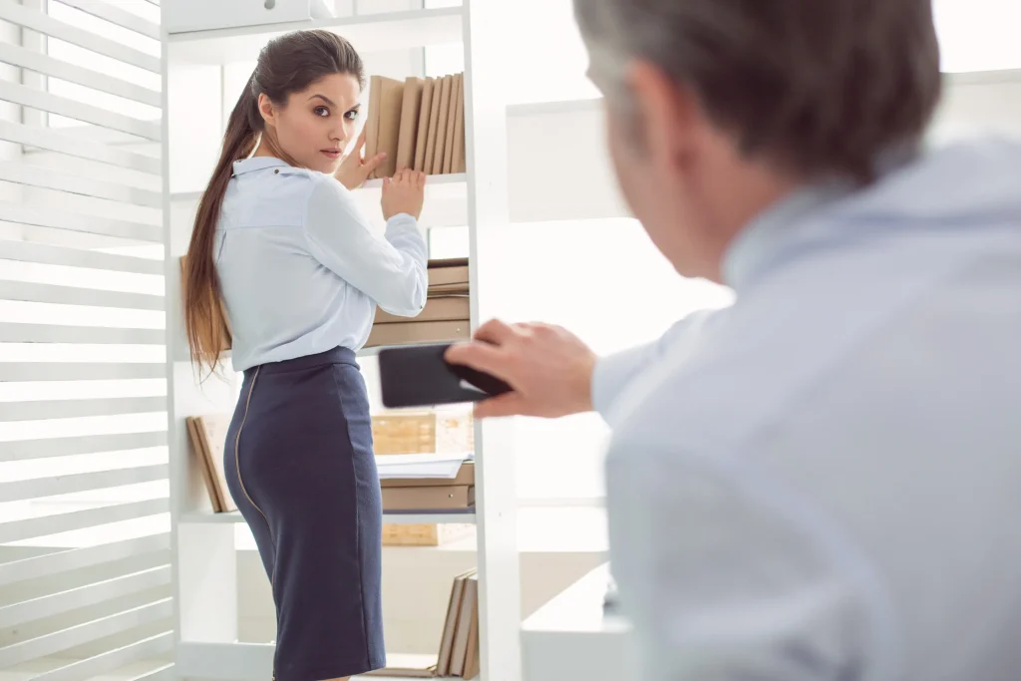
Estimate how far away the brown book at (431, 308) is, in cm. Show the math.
Edge pixels: (376, 310), (469, 307)
Actual size ≈ 21.2 cm
Size in the image = √((469 − 376)² + (310 − 307)²) = 93 px
Focal length ≈ 1020 px
Distance = focal length × actual size / size in the image = 1020 × 21.2 / 93 = 232.5 cm
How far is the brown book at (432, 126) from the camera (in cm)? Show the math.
Edge pixels: (434, 79), (430, 174)
Actual size ≈ 22.1 cm
Size in the image = √((434 − 430)² + (174 − 79)²) = 95 px
Distance = focal length × actual size / size in the image = 1020 × 22.1 / 95 = 237.3 cm
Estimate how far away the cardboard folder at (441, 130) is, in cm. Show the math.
Edge pixels: (446, 75), (434, 174)
Actual size ≈ 23.2 cm
Size in the image = √((446 − 434)² + (174 − 75)²) = 100 px
Distance = focal length × actual size / size in the image = 1020 × 23.2 / 100 = 236.6 cm
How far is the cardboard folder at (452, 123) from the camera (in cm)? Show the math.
Edge pixels: (457, 74), (450, 173)
Actual size ≈ 22.8 cm
Size in the image = √((457 − 450)² + (173 − 74)²) = 99 px
Distance = focal length × actual size / size in the image = 1020 × 22.8 / 99 = 234.9 cm
